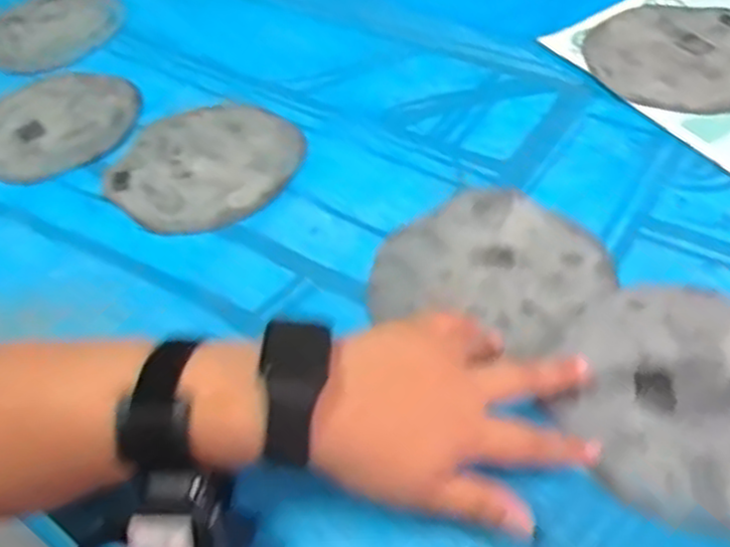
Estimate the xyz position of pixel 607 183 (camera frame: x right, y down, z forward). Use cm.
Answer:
(17.2, -6.5, 54.1)

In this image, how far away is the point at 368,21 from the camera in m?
0.751

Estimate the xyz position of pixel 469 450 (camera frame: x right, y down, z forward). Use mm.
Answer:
(49, 83, 368)

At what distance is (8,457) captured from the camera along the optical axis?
0.370 meters

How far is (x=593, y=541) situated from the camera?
37.6 cm

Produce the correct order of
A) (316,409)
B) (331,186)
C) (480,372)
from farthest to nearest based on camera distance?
(331,186) > (480,372) > (316,409)

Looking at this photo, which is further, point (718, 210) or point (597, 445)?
point (718, 210)

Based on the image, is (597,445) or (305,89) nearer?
(597,445)

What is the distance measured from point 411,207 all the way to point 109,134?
28.3 cm

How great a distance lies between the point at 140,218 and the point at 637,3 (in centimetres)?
48.9

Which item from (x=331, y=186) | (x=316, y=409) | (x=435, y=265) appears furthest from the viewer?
(x=331, y=186)

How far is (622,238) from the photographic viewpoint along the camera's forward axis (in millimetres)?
507

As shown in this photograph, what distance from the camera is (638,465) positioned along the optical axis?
0.400 meters

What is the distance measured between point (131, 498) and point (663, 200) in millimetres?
385

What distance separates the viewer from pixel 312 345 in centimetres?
34.7

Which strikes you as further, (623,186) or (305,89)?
(305,89)

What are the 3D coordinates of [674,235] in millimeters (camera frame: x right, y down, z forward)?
(203, -26, 505)

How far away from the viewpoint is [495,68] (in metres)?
0.649

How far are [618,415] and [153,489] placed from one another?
0.793 feet

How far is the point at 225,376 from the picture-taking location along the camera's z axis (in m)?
0.340

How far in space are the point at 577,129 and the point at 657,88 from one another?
8.1 cm

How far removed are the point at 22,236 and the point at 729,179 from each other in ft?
1.670

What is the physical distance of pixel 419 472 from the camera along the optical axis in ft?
1.168
